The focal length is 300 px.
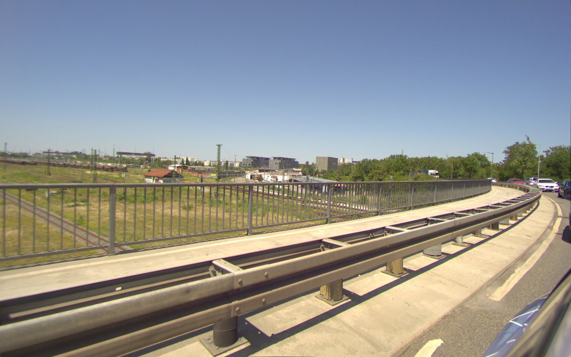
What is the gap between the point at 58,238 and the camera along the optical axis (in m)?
35.7

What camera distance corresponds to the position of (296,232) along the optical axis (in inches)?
1712

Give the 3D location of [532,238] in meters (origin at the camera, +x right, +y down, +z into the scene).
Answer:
(5.74, 1.40, 6.77)

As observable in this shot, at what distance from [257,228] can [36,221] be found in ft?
142

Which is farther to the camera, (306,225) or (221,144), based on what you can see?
(221,144)

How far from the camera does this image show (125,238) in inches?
1453

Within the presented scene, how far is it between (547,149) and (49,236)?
99.8 m

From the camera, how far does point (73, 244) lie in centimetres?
3335

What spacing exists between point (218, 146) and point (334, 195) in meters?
65.8

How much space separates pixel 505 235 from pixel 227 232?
3776cm

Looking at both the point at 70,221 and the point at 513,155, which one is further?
the point at 513,155

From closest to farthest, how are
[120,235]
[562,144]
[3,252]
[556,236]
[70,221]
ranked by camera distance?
[556,236]
[3,252]
[120,235]
[70,221]
[562,144]

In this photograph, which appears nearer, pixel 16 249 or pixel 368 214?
pixel 368 214

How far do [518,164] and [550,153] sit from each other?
25.0 ft

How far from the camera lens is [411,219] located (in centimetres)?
829

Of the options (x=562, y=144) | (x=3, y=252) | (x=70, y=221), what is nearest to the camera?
(x=3, y=252)

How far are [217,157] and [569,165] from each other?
74189 millimetres

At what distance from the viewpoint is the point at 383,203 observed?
9.02 m

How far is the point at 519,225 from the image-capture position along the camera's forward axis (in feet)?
27.6

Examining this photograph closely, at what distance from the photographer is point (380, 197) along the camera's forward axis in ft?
29.0

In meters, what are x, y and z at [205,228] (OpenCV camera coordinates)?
(-11.40, 7.67, 44.49)

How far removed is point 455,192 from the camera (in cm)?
1407

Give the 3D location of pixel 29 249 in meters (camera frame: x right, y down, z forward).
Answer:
(-26.14, 7.42, 30.63)
